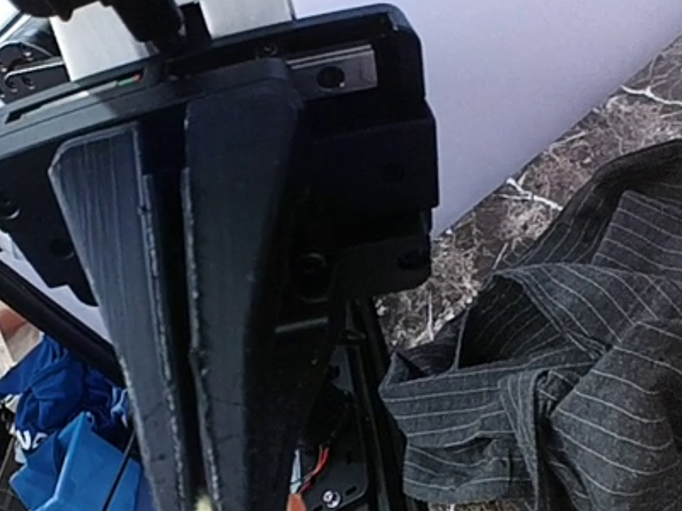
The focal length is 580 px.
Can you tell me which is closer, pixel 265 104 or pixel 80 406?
pixel 265 104

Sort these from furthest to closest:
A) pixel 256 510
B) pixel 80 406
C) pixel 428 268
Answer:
pixel 80 406 → pixel 428 268 → pixel 256 510

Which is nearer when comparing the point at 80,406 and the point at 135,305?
the point at 135,305

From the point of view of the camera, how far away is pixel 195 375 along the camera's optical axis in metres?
0.082

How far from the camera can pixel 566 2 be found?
0.535 metres

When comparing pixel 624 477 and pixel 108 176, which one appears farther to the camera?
pixel 624 477

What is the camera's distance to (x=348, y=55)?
4.56 inches

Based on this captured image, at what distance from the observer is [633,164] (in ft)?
1.246

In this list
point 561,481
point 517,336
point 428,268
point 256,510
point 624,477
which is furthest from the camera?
point 517,336

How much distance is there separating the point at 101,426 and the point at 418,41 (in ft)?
2.431

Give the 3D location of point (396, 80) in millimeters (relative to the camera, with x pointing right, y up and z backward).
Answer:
(12, 37, -121)

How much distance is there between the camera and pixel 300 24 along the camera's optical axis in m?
0.116

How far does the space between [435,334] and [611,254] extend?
0.626 ft

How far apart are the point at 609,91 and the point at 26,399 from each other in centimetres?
84.1

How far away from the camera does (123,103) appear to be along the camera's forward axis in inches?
4.10

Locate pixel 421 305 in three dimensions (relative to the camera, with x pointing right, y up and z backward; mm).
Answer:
(78, -47, -556)

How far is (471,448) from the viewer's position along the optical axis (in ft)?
1.129

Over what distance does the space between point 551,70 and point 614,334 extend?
361 millimetres

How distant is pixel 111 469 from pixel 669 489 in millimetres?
648

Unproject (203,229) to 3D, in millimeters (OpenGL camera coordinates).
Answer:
(-21, 4, -89)

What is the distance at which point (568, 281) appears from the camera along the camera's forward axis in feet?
1.045

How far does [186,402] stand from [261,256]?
2.5cm

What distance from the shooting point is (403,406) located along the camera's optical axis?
1.220 ft
